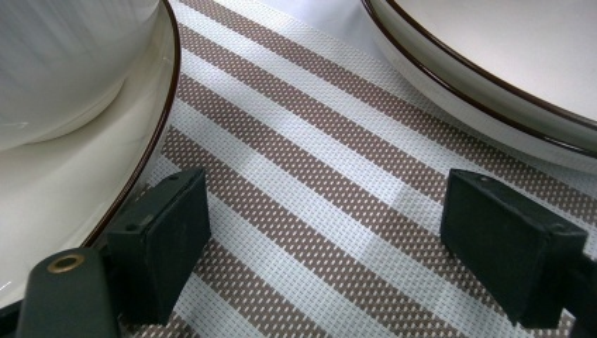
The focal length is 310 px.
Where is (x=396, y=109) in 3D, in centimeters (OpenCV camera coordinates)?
(4.0, -2.5, 12.6)

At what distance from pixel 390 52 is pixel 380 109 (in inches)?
1.01

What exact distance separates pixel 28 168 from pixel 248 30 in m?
0.105

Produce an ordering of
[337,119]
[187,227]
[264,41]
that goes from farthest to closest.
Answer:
1. [264,41]
2. [337,119]
3. [187,227]

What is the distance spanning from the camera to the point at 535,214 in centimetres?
6.0

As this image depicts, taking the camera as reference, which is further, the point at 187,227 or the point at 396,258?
the point at 396,258

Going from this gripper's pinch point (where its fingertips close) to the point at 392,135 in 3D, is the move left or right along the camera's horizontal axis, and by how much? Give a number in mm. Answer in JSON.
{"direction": "right", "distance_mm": 27}

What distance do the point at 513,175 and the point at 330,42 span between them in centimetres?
9.5

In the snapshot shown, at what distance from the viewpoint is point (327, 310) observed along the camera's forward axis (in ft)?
0.295

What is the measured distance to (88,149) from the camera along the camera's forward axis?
0.107 metres

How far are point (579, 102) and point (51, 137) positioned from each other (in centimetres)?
19.7

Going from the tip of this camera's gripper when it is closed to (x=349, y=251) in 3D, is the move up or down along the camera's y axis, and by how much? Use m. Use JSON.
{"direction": "down", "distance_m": 0.019}

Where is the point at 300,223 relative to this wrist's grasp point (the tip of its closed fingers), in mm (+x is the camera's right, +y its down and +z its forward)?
(-9, 11, -11)

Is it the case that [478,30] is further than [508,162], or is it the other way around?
[478,30]

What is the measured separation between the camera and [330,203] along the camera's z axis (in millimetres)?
106

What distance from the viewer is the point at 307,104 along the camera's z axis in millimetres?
126

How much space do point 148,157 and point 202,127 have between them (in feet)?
0.167

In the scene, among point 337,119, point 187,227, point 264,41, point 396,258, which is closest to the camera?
point 187,227

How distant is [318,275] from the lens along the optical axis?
9.5cm

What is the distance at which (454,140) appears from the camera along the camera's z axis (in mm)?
119

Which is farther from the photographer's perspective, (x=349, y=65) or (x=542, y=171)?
(x=349, y=65)

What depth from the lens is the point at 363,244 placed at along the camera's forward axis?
0.099 m

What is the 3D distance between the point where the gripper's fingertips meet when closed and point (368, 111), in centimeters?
3.8

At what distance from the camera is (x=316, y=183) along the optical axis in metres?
0.109

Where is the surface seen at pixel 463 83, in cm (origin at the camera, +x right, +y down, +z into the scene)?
(4.7, -2.4, 8.7)

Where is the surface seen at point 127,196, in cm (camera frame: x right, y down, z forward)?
(-3.8, 0.6, 6.8)

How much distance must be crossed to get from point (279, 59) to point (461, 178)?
94 millimetres
